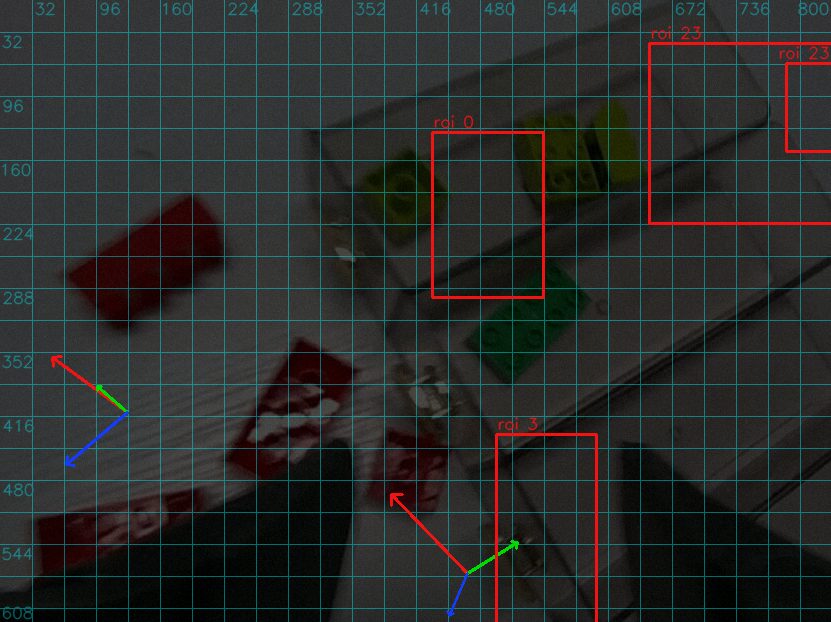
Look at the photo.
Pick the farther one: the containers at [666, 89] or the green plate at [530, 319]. The containers, it's more distant.
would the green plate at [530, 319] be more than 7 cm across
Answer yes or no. No
